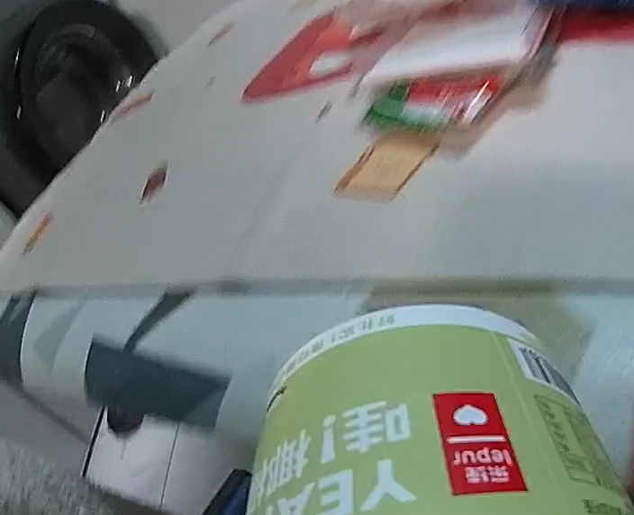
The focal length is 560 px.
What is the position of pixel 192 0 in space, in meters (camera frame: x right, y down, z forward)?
(-0.356, -0.667, 1.320)

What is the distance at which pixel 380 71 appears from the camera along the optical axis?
294mm

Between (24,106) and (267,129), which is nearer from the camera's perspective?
(267,129)

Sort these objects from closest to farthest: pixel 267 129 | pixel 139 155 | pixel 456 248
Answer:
pixel 456 248
pixel 267 129
pixel 139 155

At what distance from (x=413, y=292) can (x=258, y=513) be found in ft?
0.418

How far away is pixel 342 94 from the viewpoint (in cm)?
35.0

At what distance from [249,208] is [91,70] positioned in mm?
1199

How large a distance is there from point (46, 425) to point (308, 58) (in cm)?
91.3

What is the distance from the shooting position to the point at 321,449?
0.082 meters

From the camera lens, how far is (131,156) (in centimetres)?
47.2

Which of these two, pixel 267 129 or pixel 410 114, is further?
pixel 267 129

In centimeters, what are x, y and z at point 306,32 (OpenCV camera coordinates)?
(-1.9, -21.2, 49.6)

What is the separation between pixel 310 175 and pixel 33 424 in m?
0.951

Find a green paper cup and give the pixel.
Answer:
[426, 476]

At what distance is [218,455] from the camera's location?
0.863 meters

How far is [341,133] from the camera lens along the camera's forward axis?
1.015 ft

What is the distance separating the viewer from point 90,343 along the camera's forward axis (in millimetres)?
300

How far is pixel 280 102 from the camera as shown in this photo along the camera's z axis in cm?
38.9
